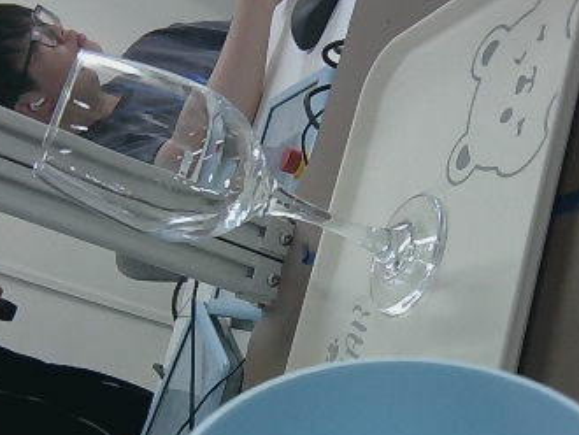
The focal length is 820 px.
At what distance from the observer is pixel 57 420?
1.385 metres

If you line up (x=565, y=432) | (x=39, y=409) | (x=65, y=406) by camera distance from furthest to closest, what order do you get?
(x=65, y=406) > (x=39, y=409) > (x=565, y=432)

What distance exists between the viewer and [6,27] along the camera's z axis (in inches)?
54.66

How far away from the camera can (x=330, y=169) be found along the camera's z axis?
604 millimetres

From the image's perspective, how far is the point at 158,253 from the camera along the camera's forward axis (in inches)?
23.01

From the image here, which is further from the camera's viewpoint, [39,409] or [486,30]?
[39,409]

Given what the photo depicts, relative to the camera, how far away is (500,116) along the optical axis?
0.412m

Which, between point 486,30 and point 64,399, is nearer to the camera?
point 486,30

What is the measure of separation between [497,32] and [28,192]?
1.034 ft

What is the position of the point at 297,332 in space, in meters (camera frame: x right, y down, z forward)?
(0.005, 0.074, 0.522)

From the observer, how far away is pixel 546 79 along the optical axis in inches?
15.24

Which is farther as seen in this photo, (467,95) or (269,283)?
(269,283)

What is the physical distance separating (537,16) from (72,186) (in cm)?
24.2

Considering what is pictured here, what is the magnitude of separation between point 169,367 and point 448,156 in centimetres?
73.3

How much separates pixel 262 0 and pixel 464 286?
892 millimetres

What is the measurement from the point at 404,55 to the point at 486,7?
8.7 centimetres

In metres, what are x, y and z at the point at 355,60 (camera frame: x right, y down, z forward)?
(0.052, -0.121, 0.647)

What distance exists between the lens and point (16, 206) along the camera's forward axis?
0.554m

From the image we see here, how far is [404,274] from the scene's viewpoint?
435mm

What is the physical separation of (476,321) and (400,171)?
15.0cm

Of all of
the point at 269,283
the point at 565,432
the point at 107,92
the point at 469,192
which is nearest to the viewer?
the point at 565,432

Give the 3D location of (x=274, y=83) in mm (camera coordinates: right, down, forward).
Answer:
(-20, -191, 1196)

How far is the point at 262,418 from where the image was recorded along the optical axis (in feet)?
0.575
